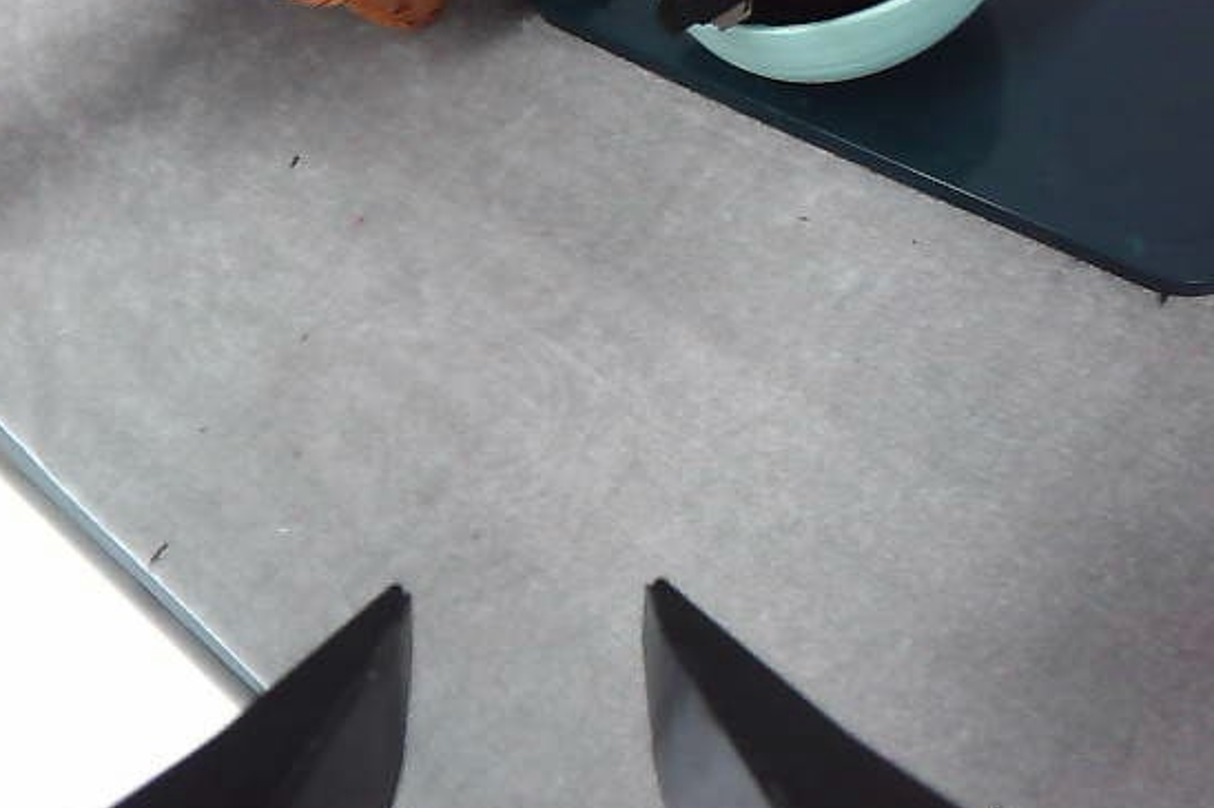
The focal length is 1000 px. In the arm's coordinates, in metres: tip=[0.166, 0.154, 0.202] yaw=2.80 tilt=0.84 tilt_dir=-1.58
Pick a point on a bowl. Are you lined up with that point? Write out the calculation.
Bowl: pixel (838, 36)
Spot straight below the gripper: (738, 730)
Error right in the picture ≈ 0.050 m
Error up in the picture ≈ 0.173 m
Picture right, in the arm's axes = (cos(yaw), sin(yaw)) = (cos(2.80), sin(2.80)) = (-0.942, 0.335)
Picture up, in the arm's axes = (-sin(yaw), cos(yaw)) = (-0.335, -0.942)
Move = error right × picture right + error up × picture up = 0.050 × (-0.942, 0.335) + 0.173 × (-0.335, -0.942) = (-0.105, -0.146) m
New position = tip + move = (0.166, 0.154) + (-0.105, -0.146) = (0.061, 0.008) m
Length of the move = √((-0.105)² + (-0.146)²) = 0.180 m
Lined up (within 0.02 m)? 0.180 ≥ 0.02, so no
